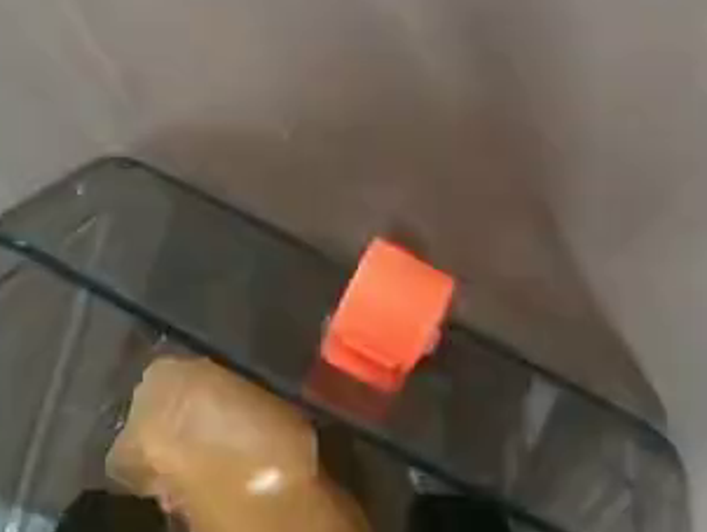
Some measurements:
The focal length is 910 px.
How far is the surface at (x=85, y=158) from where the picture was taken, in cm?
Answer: 17.5 centimeters
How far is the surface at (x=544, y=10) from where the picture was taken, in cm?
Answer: 13.9 centimeters
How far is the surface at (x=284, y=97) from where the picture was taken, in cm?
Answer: 15.8 centimeters
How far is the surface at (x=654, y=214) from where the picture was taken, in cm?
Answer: 14.9 centimeters
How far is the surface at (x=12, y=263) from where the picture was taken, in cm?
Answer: 19.2 centimeters
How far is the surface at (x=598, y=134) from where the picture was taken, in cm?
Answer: 14.6 centimeters
